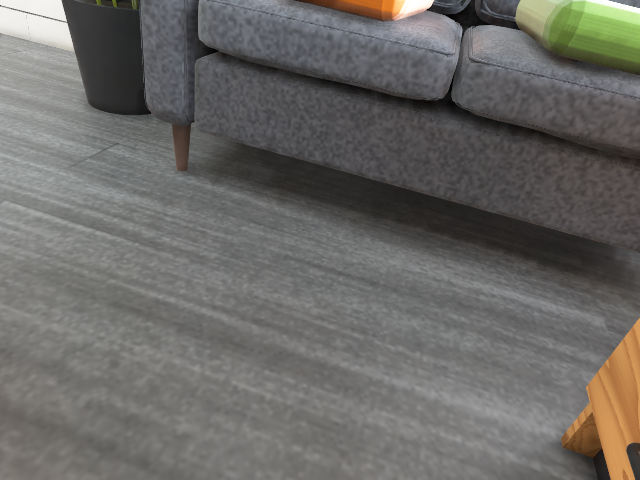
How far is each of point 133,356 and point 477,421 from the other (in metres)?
0.509

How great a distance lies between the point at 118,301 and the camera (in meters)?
0.733

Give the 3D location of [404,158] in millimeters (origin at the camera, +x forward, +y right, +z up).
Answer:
(901, 170, 164)

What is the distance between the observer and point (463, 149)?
859 millimetres

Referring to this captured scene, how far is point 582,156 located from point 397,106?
34.7 cm

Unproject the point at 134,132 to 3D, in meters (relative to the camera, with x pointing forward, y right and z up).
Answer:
(1.274, -0.528, 0.306)

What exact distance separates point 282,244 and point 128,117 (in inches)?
29.62

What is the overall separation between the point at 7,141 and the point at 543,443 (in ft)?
4.290

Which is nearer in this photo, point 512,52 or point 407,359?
point 407,359

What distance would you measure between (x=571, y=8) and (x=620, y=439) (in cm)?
61.4

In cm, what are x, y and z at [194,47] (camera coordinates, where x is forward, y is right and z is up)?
(92.0, -25.8, 39.6)

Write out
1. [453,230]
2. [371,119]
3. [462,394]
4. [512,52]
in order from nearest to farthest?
[462,394]
[512,52]
[371,119]
[453,230]

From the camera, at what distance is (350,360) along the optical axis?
2.327 feet

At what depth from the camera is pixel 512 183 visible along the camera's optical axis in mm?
866

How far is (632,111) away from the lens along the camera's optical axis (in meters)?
0.724

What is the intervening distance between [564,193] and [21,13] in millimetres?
2059

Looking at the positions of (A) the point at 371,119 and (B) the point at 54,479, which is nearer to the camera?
(B) the point at 54,479

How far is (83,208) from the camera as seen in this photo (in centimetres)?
93.1

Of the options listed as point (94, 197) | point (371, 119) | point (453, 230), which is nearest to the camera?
point (371, 119)

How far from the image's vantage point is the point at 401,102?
0.887 meters

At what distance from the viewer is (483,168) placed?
0.867 metres

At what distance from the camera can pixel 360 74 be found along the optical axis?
0.813 meters

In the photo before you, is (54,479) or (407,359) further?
(407,359)
